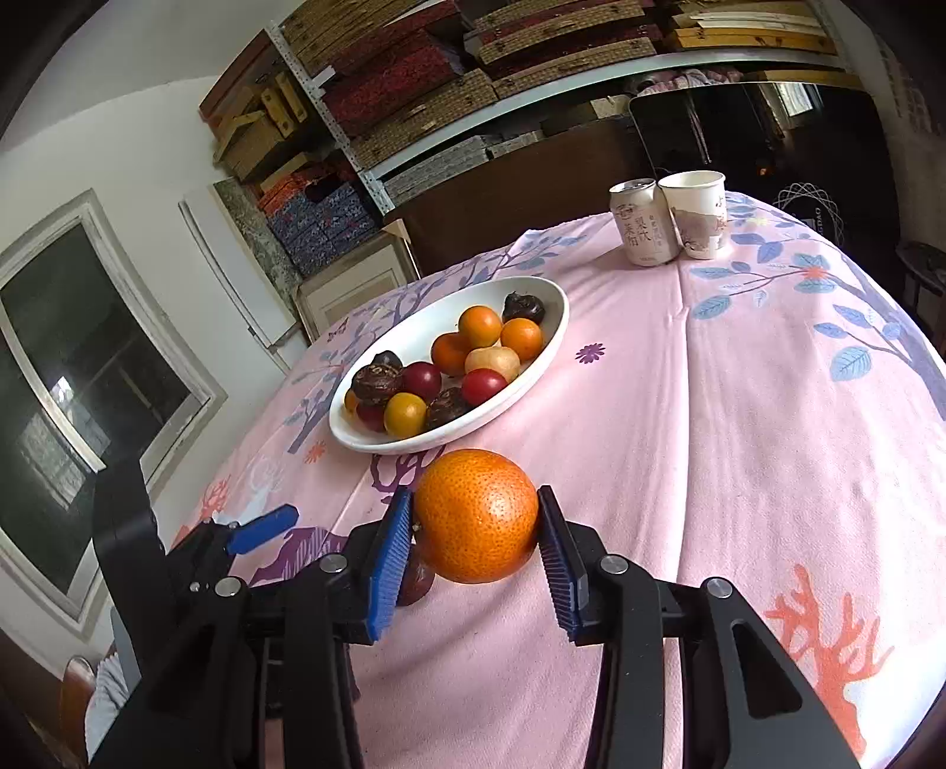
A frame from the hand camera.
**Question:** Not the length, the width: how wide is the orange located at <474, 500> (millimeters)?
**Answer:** That'd be about 38 mm.

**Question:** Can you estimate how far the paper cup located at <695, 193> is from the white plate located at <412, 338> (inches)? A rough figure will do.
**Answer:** Roughly 14 in in a straight line.

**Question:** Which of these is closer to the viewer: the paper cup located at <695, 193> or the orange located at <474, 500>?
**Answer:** Pretty sure it's the orange.

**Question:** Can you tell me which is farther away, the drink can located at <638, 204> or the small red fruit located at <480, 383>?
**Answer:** The drink can, I'd say.

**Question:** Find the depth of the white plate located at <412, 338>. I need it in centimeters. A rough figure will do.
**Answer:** I'd say 44 cm.

